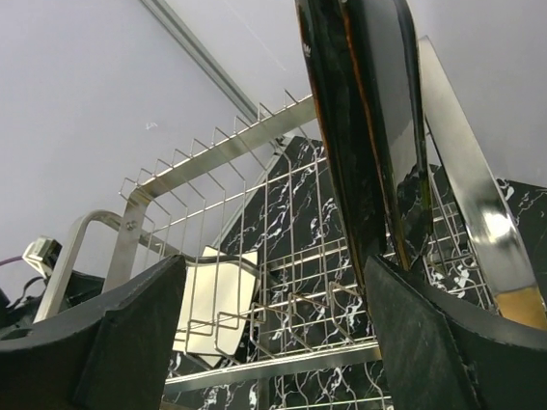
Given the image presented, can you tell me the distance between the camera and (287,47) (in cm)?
63.4

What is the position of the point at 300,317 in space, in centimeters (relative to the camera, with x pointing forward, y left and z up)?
(67.0, -4.8, -20.2)

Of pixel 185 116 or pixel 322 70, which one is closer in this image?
pixel 322 70

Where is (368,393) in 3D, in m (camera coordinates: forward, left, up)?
(0.548, -0.140, -0.279)

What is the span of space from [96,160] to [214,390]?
0.51 m

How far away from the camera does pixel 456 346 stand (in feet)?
0.23

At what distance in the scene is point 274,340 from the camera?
2.260ft

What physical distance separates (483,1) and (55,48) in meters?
0.68

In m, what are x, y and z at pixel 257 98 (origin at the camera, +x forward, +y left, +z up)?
(0.903, 0.039, 0.251)

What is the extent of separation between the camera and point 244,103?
0.93 m

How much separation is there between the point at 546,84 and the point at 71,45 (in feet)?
2.44

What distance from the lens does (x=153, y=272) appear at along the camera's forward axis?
0.12m

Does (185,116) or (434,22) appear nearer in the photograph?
(434,22)

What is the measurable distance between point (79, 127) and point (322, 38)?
762 millimetres

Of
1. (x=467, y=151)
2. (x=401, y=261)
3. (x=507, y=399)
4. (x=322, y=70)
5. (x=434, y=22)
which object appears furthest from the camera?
(x=434, y=22)

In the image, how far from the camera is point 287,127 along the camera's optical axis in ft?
1.33

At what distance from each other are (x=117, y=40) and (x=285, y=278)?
56.8 cm

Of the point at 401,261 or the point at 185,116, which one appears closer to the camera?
the point at 401,261

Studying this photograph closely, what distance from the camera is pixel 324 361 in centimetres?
23.4

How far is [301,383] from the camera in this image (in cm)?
61.4

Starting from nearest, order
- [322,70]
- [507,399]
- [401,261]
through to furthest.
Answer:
[507,399]
[322,70]
[401,261]

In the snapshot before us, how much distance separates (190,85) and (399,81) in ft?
2.63

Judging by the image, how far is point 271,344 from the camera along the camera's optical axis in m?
0.69
